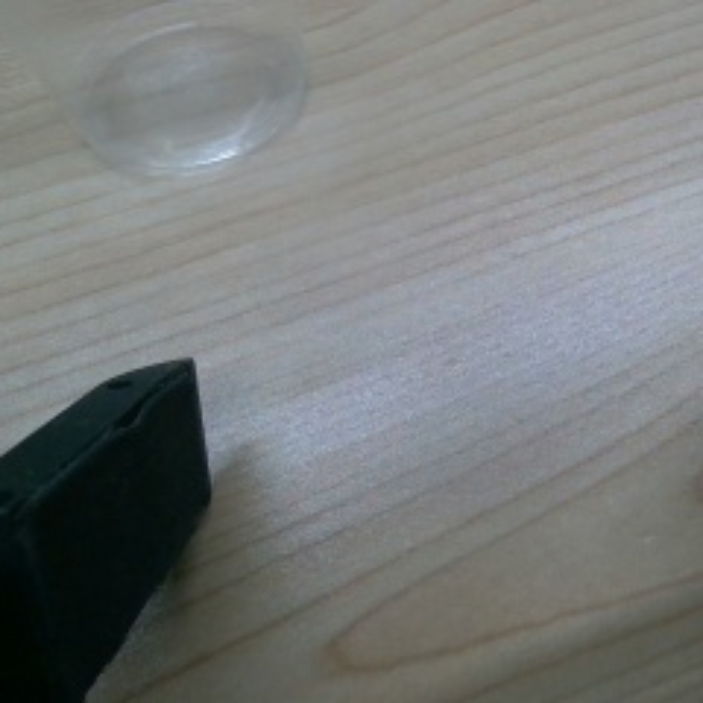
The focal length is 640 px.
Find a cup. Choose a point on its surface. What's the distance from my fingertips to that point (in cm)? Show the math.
Where the fingertips would meet: at (490, 394), depth: about 11.4 cm
Cup: at (171, 74), depth: about 13.7 cm
Forward = object depth - fingertip depth = 13.7 - 11.4 = 2.3 cm
Right of the fingertips: about -6.7 cm
Down from the fingertips: about -6.8 cm
Distance = sqrt(forward^2 + right^2 + down^2) = sqrt(2.3^2 + (-6.7)^2 + (-6.8)^2) = 9.8 cm
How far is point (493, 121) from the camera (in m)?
0.13
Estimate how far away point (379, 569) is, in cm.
9.4
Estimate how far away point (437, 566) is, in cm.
9.4
